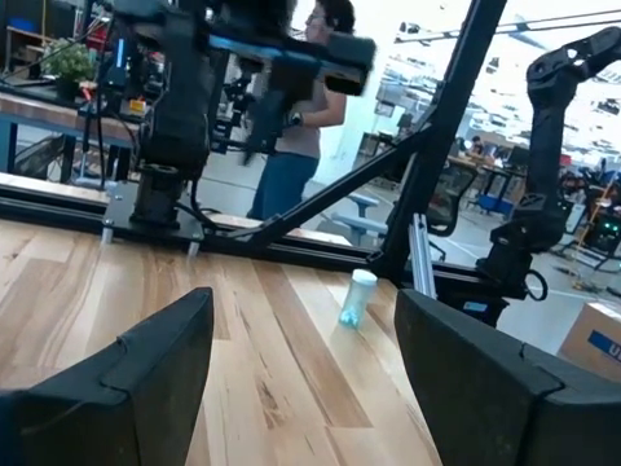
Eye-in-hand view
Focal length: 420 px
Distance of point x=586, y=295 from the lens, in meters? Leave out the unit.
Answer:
4.572
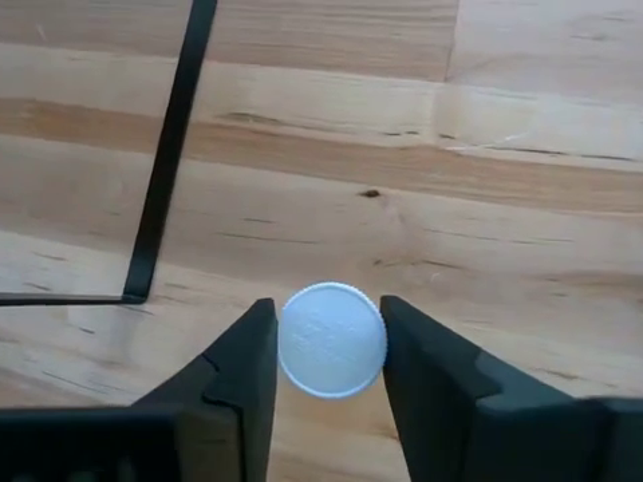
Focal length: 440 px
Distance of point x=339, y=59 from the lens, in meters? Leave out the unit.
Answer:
0.177
